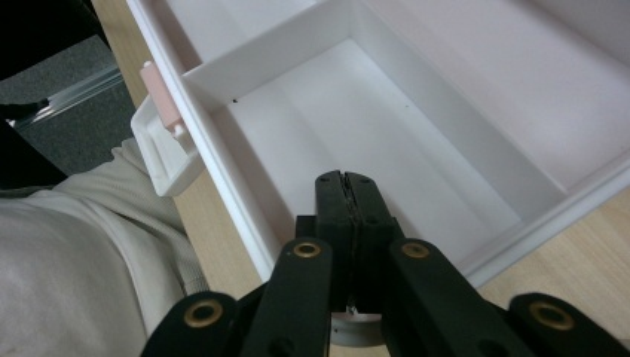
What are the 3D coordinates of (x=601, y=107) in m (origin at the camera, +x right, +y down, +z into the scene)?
(0.104, -0.026, 0.117)

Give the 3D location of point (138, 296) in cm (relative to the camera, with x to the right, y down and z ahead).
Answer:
(-13.7, 9.3, 25.0)

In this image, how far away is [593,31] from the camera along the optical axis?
0.126 m

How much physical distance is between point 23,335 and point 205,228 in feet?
0.378

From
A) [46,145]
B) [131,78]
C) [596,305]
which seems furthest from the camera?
[46,145]

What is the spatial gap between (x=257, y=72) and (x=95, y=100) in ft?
4.311

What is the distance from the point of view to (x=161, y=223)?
306 millimetres

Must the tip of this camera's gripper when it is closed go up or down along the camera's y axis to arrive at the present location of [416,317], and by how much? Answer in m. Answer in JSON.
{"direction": "down", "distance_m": 0.018}

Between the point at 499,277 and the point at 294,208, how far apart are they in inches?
6.08

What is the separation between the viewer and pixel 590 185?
0.083 metres

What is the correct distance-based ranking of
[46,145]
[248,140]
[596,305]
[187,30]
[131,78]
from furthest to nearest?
[46,145] > [131,78] > [596,305] > [187,30] > [248,140]

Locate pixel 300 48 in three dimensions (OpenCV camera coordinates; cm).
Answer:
(-0.6, -5.5, 13.8)

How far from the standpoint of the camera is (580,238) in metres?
0.197

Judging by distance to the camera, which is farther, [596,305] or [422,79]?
[596,305]

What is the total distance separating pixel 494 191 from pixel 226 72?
0.108 meters

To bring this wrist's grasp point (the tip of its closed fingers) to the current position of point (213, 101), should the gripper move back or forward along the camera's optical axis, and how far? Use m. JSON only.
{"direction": "forward", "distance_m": 0.022}

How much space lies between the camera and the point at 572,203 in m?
0.082

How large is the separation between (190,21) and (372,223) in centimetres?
14.7

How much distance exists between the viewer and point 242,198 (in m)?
0.086

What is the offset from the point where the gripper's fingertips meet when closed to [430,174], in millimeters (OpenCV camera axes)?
(33, -8, 4)

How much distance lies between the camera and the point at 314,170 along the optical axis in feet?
0.400

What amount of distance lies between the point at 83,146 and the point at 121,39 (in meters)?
0.960

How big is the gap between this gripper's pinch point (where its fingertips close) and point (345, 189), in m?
0.024

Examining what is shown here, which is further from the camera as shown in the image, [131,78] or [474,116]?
[131,78]

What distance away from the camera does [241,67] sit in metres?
0.130

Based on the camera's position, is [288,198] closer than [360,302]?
No

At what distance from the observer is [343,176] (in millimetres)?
97
